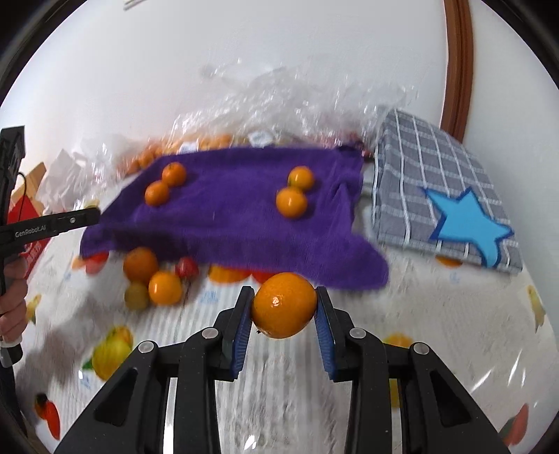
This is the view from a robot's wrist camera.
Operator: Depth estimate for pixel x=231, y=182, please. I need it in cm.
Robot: Approximately 31.3 cm.
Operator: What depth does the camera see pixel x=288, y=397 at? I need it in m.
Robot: The camera is 0.118 m from pixel x=288, y=397.
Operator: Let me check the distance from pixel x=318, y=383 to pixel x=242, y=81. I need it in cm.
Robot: Around 53.5 cm, point to point.
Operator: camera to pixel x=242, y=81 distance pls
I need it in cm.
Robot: It's 38.2 cm away.
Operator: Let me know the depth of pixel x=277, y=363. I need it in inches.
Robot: Looks like 5.4 in.
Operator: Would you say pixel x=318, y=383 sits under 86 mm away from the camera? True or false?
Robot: false
